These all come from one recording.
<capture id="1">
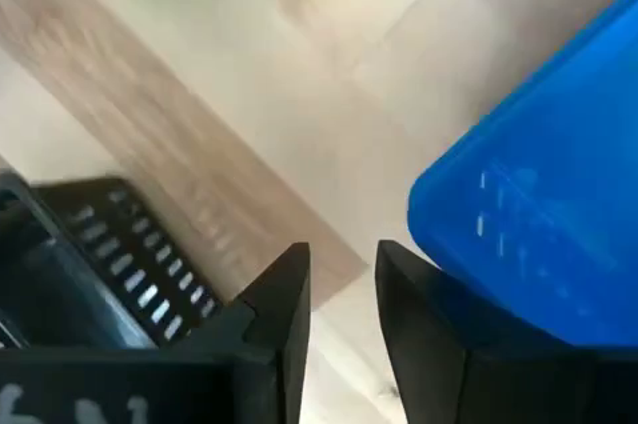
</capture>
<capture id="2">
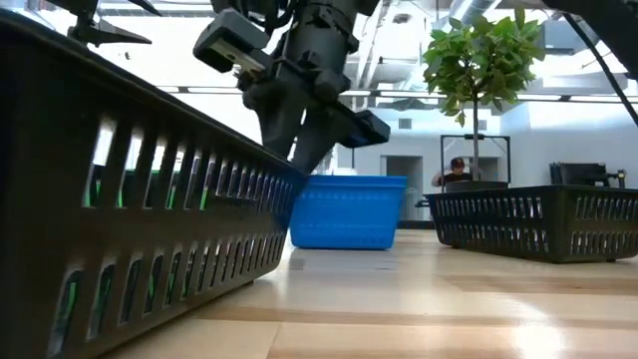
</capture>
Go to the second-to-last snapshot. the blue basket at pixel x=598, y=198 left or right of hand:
right
